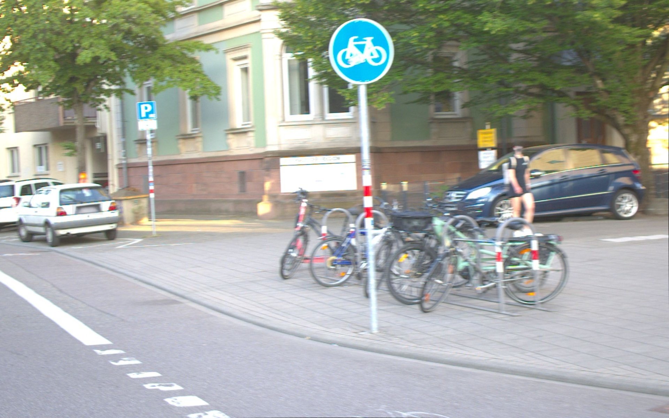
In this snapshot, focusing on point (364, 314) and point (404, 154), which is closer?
point (364, 314)

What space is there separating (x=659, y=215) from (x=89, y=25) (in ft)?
51.9

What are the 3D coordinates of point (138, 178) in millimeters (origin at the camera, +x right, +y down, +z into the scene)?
(-6857, -915, 42225)

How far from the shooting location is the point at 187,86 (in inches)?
1323

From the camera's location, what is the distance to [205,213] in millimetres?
37831

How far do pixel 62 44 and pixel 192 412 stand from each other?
24.7m

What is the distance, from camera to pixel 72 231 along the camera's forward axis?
2787 centimetres

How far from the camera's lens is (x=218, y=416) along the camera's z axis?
7.98m

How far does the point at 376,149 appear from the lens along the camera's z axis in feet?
104

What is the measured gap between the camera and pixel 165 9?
34107 millimetres

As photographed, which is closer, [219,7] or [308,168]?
[308,168]

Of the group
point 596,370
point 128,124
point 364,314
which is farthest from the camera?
point 128,124

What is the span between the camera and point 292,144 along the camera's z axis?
32167 mm

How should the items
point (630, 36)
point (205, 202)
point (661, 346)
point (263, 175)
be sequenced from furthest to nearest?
point (205, 202)
point (263, 175)
point (630, 36)
point (661, 346)

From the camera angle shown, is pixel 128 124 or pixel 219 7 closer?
pixel 219 7

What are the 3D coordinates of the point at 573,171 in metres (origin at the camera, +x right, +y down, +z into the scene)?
(4.91, -0.67, 24.30)

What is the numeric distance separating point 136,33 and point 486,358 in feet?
85.9

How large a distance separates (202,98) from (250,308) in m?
21.0

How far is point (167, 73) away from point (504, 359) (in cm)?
2537

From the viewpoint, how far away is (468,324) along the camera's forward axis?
11.8 m

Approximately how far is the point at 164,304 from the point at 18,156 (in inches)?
1592

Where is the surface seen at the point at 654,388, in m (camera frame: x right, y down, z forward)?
(2.27, 1.28, 8.42)

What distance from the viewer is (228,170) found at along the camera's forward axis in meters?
36.7
